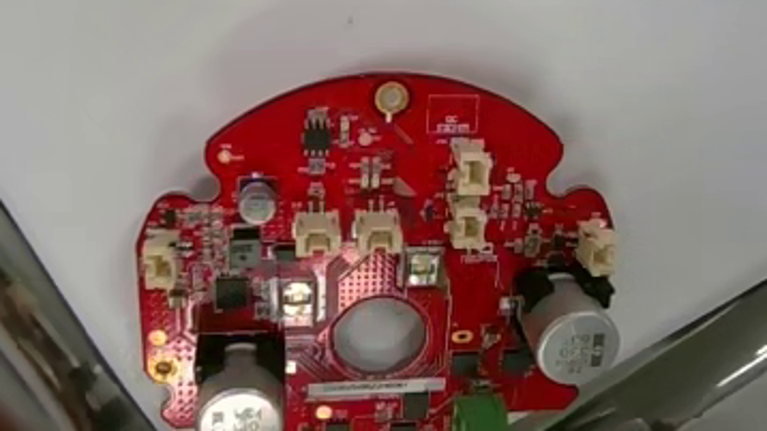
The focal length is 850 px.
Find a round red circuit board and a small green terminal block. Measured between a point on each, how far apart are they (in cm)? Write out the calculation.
Round red circuit board: pixel (320, 159), depth: about 15.1 cm
Small green terminal block: pixel (480, 427), depth: about 16.5 cm
Difference across the image: about 6.1 cm
Depth difference = 16.5 - 15.1 = 1.4 cm
Distance = sqrt(difference across the image^2 + depth difference^2) = sqrt(6.1^2 + 1.4^2) = 6.3 cm
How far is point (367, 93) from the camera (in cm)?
14.8
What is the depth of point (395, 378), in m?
0.170
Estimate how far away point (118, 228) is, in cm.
16.3
